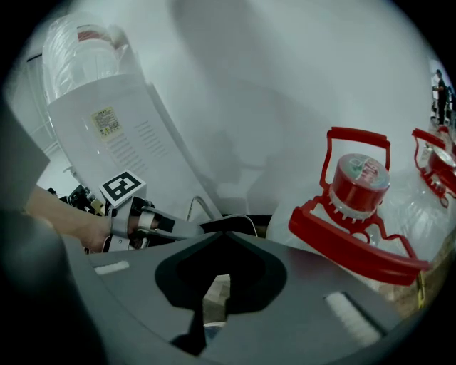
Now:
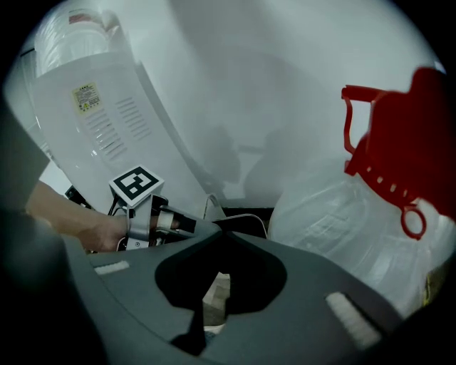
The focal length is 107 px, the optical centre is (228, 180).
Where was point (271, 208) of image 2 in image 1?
[270, 215]
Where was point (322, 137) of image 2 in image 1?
[314, 157]
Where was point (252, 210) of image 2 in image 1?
[253, 216]
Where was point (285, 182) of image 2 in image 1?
[283, 193]
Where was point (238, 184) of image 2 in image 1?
[242, 195]
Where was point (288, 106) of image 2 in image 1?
[285, 133]
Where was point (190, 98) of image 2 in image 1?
[201, 123]
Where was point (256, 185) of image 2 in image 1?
[258, 196]
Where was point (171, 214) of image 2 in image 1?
moved
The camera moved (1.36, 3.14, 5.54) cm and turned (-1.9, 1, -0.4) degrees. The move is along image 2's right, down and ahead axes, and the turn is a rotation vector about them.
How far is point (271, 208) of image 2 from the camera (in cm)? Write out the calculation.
Match in image 1: (270, 215)
Lens distortion: small
Corrected for the turn = (270, 215) rotated by (1.9, -1, 0.4) degrees = (267, 211)
Parallax in x = 267 − 271 = -4 px, too small to triangulate
Depth ≈ 43.1 cm
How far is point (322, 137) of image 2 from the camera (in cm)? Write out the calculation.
Match in image 1: (314, 157)
Lens distortion: too large to triangulate
Depth ≈ 20.1 cm
